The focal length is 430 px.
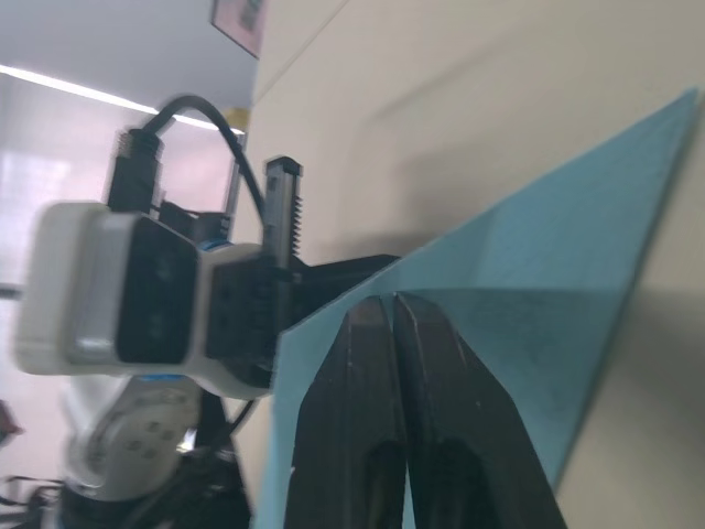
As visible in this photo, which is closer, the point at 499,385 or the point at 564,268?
the point at 499,385

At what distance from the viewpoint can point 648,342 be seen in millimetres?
88

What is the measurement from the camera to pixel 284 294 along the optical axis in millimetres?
148

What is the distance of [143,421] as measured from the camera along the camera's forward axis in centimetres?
24.4

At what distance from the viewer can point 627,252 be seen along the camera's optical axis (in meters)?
0.09

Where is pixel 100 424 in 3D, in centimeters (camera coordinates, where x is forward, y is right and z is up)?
(23.5, -13.9, -9.0)

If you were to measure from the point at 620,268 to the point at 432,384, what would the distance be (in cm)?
5.8

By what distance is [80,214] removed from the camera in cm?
11.0

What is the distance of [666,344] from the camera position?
8.5 centimetres

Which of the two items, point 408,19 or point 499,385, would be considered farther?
point 408,19

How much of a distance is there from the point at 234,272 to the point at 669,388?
12.3 centimetres

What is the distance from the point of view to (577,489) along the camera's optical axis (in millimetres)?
95

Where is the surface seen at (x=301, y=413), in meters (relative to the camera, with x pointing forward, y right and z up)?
(0.063, -0.007, -0.022)

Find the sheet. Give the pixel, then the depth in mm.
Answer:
(528, 298), 101 mm

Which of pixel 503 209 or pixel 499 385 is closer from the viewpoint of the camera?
pixel 499 385

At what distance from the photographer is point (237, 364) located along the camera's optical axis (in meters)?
0.15

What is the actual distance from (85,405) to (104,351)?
0.17 meters

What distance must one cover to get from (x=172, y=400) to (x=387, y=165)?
18.2 cm
